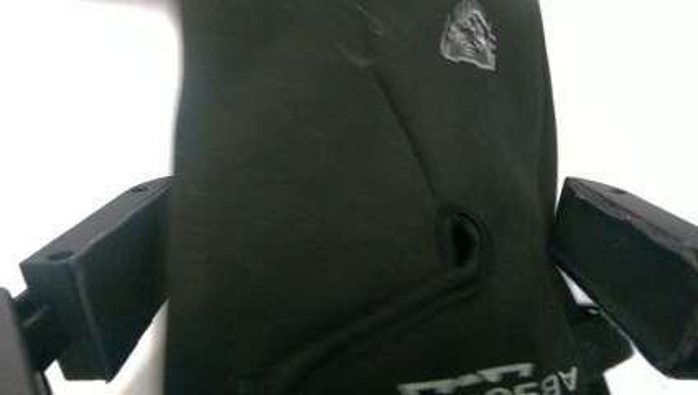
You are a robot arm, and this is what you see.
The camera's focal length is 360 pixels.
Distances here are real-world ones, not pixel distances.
(1) How far do you reckon pixel (642, 302) is from pixel (84, 148)? Reply in plain English.
Solution: Just about 14.3 cm.
(2) Find the depth of pixel (84, 148). Reply in plain English.
Solution: Close to 10.8 cm.
(3) How much distance lies between pixel (119, 125) and pixel (15, 152), point to point? Reply in plain English.
Solution: 3.0 cm
(4) Please compare pixel (119, 125) and pixel (73, 333) and say which is nearer to the camera. Reply in plain English.
Solution: pixel (73, 333)
